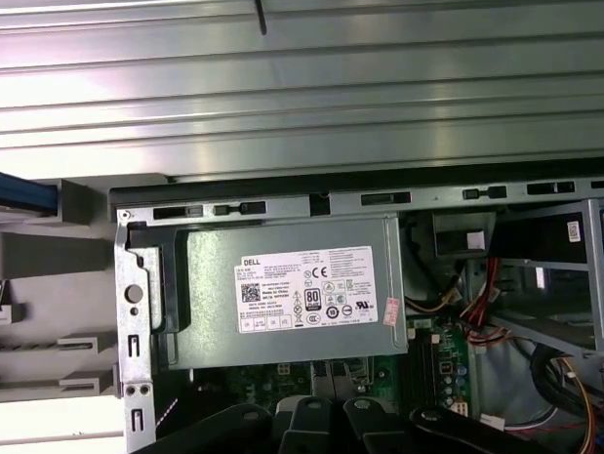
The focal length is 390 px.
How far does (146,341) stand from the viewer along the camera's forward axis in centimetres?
19.8

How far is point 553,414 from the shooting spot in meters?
0.334

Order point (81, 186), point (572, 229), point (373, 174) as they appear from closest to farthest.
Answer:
point (373, 174) → point (572, 229) → point (81, 186)

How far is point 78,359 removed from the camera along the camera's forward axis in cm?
36.0

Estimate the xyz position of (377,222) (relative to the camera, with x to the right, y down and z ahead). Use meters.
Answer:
(0.042, -0.003, 0.217)

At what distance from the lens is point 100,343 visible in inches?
13.47

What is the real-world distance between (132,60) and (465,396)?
456 millimetres

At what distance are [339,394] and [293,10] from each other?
1.239ft

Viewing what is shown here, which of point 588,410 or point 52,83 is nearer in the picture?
point 588,410

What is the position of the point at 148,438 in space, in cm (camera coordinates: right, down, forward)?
(-7.8, 10.9, 19.5)

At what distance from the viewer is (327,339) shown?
0.214m

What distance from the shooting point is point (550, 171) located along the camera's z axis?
0.690 ft

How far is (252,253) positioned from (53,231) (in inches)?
10.17

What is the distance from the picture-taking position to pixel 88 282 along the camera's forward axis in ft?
1.197

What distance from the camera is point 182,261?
0.691 ft

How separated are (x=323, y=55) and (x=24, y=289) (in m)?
0.368

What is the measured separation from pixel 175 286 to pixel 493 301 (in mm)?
269

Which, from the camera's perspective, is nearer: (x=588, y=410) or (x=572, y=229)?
(x=572, y=229)

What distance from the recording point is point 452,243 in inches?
8.67

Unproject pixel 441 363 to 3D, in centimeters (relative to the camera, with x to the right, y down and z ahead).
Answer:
(12.7, 12.4, 34.7)

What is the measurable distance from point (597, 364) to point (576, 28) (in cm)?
33.7

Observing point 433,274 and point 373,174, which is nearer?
point 373,174

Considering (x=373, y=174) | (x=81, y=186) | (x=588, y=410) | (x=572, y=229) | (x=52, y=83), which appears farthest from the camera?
(x=52, y=83)
